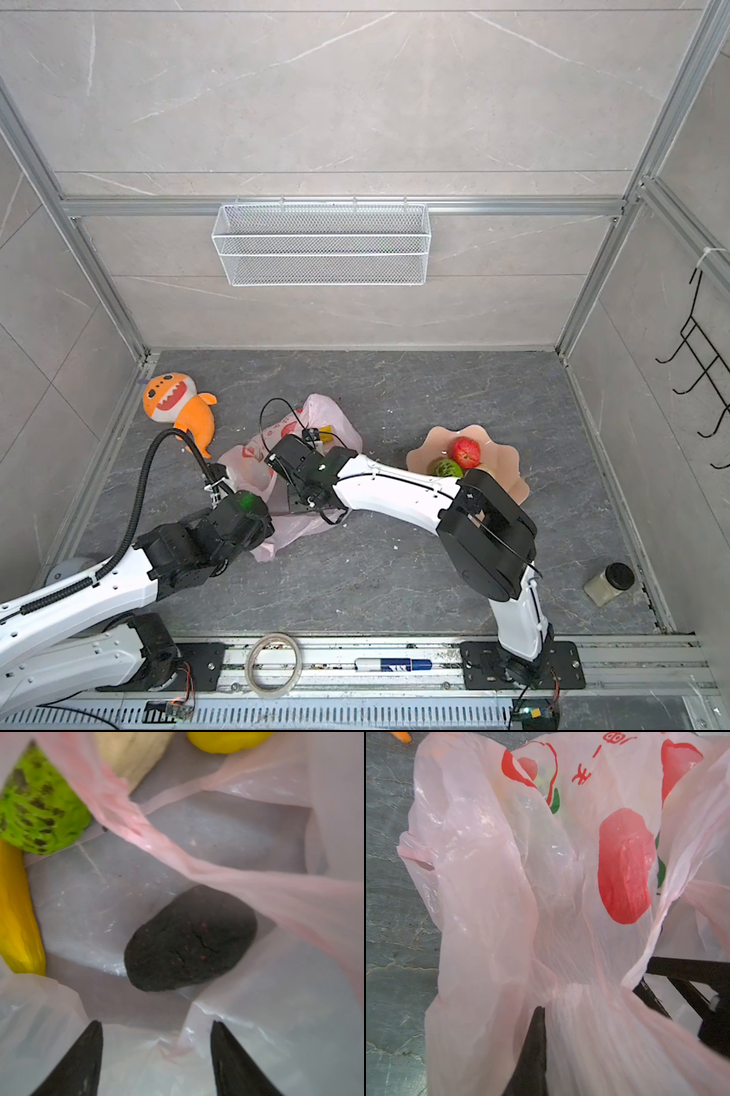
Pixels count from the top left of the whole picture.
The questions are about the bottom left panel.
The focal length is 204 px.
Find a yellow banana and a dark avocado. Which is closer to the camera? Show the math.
Yellow banana: pixel (14, 914), depth: about 15.5 cm
Dark avocado: pixel (190, 940), depth: about 11.1 cm
Depths: 11.1 < 15.5
Closer to the camera: dark avocado
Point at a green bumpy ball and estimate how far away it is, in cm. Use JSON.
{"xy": [37, 804], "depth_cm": 11.2}
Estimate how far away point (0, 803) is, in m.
0.116
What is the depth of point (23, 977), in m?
0.159
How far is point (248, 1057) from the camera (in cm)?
6.8
